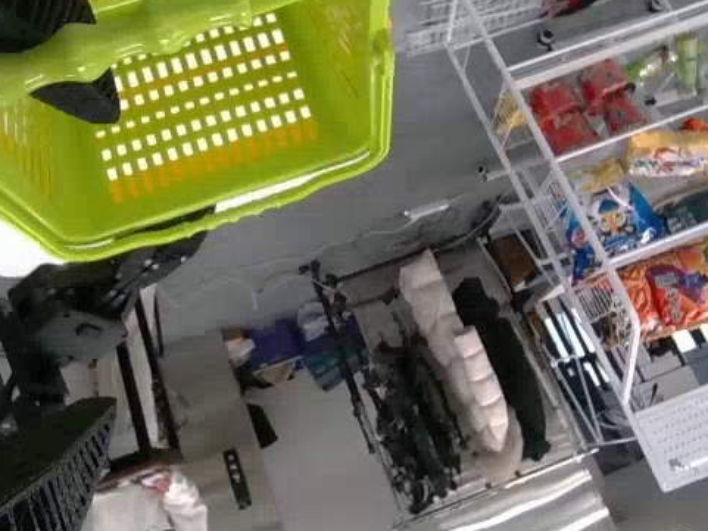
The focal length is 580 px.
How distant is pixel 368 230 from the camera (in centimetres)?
330.2

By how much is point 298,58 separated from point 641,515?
6777 mm

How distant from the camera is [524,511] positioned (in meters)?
3.53

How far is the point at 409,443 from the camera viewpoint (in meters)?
3.17

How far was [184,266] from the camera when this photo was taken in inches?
112.94

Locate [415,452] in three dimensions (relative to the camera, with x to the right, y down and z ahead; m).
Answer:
(0.335, 1.017, 3.156)

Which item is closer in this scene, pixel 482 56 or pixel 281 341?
pixel 482 56

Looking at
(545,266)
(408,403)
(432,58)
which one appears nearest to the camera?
(432,58)

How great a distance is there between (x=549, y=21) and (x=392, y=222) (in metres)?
1.52

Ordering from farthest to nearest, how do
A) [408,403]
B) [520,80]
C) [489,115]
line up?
[408,403]
[489,115]
[520,80]

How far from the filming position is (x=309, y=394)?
194.29 inches

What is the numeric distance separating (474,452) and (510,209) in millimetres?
1482

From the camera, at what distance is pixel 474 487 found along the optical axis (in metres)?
3.56

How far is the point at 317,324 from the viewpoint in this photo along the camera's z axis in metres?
4.24

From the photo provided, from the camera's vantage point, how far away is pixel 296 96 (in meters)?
0.46

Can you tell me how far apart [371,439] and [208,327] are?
130.7cm

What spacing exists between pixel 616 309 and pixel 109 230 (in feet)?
4.19

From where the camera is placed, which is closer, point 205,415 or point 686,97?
point 686,97

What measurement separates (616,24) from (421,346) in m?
2.10

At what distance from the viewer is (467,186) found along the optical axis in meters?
3.22

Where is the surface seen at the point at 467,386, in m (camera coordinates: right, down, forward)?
(0.620, 0.661, 3.185)

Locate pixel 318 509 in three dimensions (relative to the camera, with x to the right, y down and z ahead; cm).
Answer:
(-28.7, 197.8, 467.9)

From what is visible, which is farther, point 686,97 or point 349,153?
point 686,97
